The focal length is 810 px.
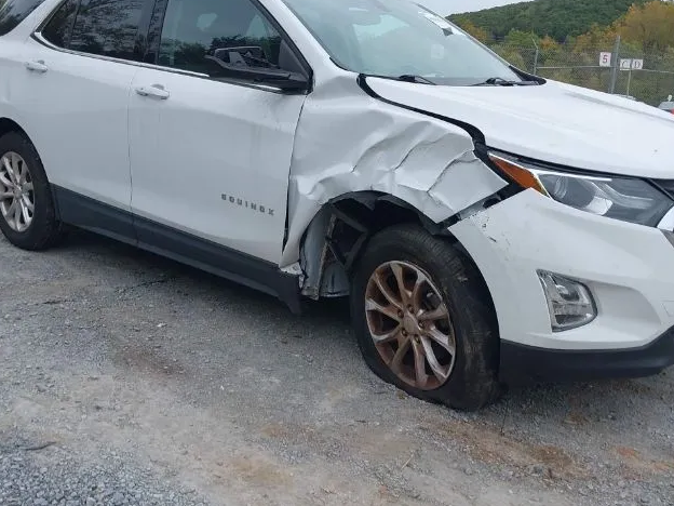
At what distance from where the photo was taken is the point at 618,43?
59.2 feet

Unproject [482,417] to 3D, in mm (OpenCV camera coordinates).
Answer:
(622, 705, 3471)

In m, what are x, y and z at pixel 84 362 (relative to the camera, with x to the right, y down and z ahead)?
(-1.20, 0.52, 3.84)

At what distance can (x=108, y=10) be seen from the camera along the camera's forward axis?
16.3 ft

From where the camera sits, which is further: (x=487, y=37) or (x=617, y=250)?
(x=487, y=37)

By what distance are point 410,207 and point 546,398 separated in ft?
3.70

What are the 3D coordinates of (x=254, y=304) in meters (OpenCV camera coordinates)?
(-0.49, 0.31, 4.81)

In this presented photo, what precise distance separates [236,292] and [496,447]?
2222 mm

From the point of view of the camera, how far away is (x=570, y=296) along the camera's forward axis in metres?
3.07

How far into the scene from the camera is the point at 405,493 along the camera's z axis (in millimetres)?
2882

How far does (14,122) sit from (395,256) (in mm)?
3262

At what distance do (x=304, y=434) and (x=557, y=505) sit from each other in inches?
39.7

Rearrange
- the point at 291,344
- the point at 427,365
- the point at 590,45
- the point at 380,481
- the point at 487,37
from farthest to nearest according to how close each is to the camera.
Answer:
the point at 590,45
the point at 487,37
the point at 291,344
the point at 427,365
the point at 380,481

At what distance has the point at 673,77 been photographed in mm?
25270

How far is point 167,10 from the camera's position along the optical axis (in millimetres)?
4563

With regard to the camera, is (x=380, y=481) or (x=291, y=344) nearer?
(x=380, y=481)

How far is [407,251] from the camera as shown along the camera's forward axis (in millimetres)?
3423

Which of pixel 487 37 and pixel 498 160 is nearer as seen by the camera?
pixel 498 160

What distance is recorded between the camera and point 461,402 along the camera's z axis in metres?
3.42

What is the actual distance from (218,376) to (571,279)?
1.69m

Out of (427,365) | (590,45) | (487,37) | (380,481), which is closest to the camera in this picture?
(380,481)

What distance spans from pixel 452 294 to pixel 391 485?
2.65ft

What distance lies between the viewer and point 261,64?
3.89m
